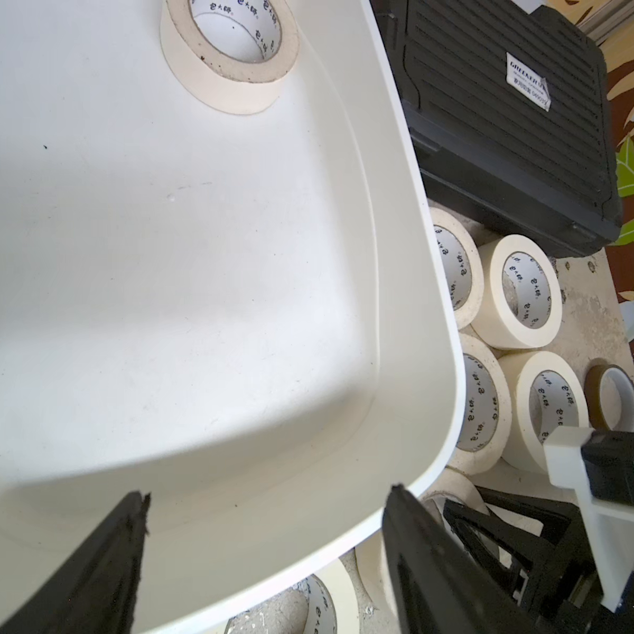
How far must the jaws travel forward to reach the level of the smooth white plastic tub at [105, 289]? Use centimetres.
16.8 centimetres

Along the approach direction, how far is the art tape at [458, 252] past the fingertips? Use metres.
0.286 metres

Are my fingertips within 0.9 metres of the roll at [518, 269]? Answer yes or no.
yes

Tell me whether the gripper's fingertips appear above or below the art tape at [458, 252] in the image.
below

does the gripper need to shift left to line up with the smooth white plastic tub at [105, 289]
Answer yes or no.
yes

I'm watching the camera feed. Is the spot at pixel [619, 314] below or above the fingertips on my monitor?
above

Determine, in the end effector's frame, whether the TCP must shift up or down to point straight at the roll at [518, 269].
down

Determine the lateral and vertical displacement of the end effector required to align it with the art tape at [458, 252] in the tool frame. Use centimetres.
right 18.9 centimetres and down 2.5 centimetres

